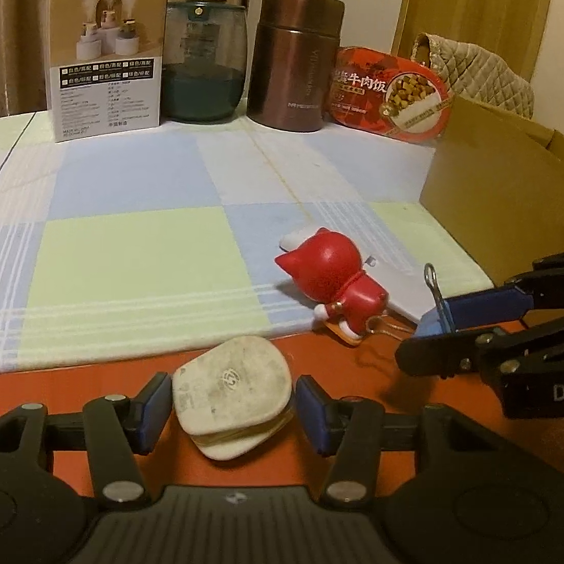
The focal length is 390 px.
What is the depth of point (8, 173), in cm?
32.9
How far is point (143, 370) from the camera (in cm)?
19.7
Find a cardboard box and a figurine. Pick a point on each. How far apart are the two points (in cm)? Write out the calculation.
Cardboard box: at (102, 29), depth ~ 32.1 cm
Figurine: at (326, 265), depth ~ 22.1 cm
Difference in the image plane ~ 32.8 cm
Depth difference = 32.1 - 22.1 = 10.0 cm
Straight-line distance = sqrt(difference in the image plane**2 + depth difference**2) = sqrt(32.8**2 + 10.0**2) = 34.3 cm
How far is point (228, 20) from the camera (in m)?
0.379
